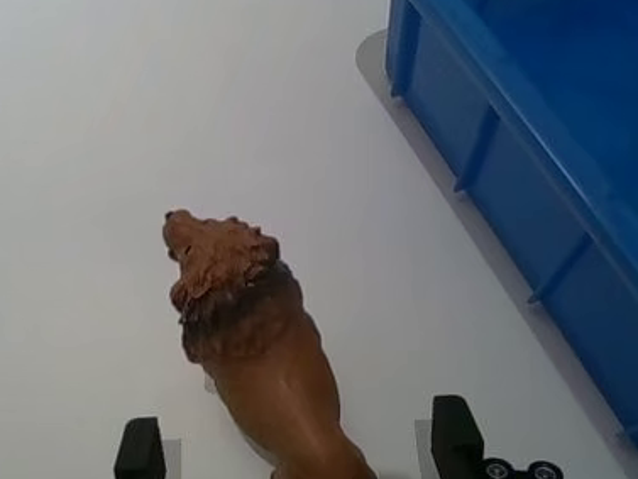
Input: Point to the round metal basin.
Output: Not in view.
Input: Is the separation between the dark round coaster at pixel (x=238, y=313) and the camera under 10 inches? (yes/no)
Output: No dark round coaster visible.
